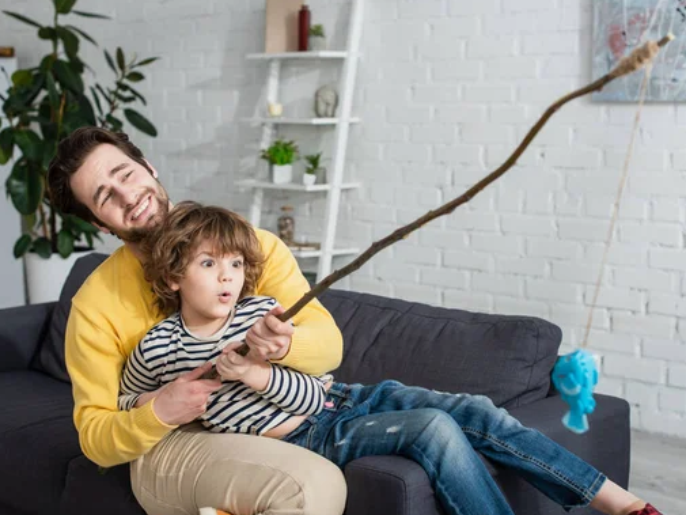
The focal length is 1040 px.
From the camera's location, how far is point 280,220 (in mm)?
4709

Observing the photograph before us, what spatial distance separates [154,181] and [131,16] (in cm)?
341

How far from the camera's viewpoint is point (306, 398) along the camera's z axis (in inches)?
82.6

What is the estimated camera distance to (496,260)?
415 centimetres

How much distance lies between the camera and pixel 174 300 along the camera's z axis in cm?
217

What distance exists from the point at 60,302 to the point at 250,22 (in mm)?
1993

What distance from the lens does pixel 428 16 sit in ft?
13.9

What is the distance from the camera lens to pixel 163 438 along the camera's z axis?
7.07ft

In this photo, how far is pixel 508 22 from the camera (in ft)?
13.1

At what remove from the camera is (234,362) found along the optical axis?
1.88 m

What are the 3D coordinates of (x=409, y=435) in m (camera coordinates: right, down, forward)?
(0.13, 0.34, 2.01)

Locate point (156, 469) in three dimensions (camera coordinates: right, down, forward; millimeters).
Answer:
(-375, 427, 2101)

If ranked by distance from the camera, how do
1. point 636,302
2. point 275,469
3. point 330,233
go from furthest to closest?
point 330,233 > point 636,302 > point 275,469

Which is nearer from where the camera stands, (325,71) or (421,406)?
(421,406)

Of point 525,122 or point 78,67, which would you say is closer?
point 525,122

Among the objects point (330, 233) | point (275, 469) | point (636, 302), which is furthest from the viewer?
point (330, 233)

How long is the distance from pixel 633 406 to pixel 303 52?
200 centimetres

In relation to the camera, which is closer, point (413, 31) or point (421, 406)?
point (421, 406)

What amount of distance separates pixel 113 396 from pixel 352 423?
0.49 metres

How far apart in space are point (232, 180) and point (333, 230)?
77cm

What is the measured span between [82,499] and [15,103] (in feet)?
9.28

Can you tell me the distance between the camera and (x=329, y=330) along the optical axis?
2.17 m

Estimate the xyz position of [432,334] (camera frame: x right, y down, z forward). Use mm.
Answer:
(222, 192, 2590)
